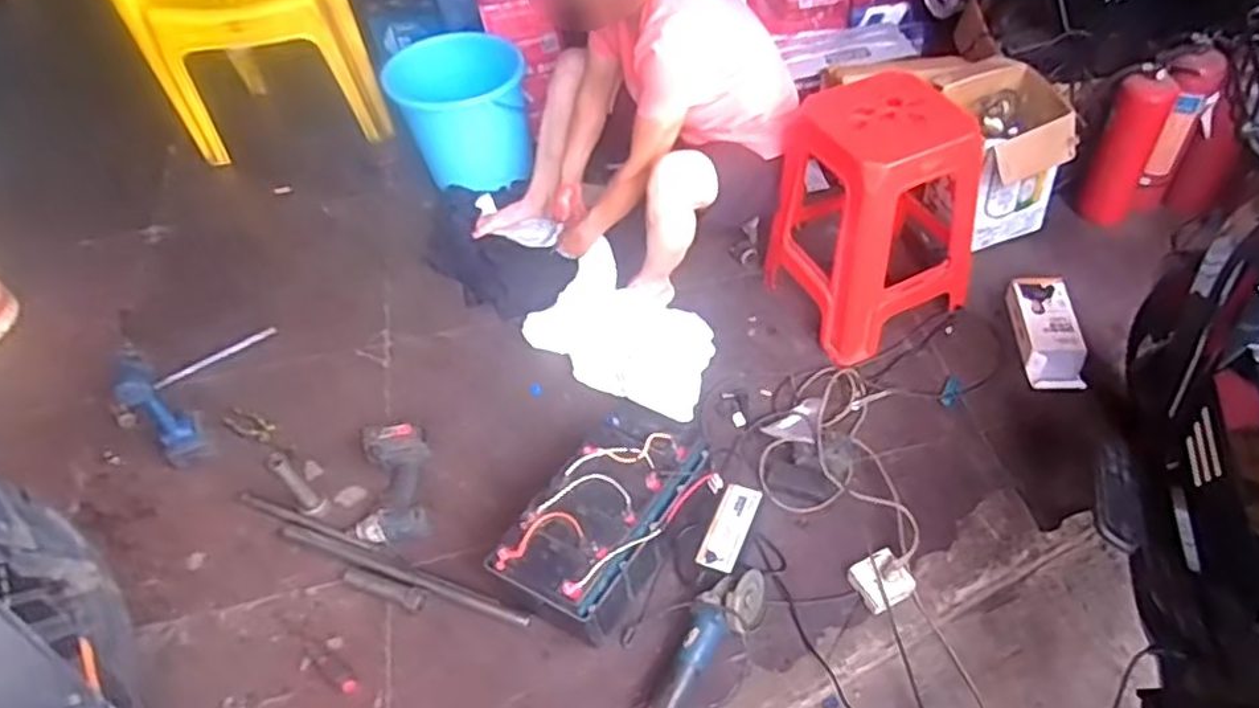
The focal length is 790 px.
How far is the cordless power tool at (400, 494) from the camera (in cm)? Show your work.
Edge pixels: (394, 423), (390, 546)
Physical span across the view ≈ 24.4 cm
Span in the image = √((394 - 390)² + (546 - 423)²) = 123 px
Depth = focal length × physical span / span in the image = 790 × 24.4 / 123 = 156.7 cm
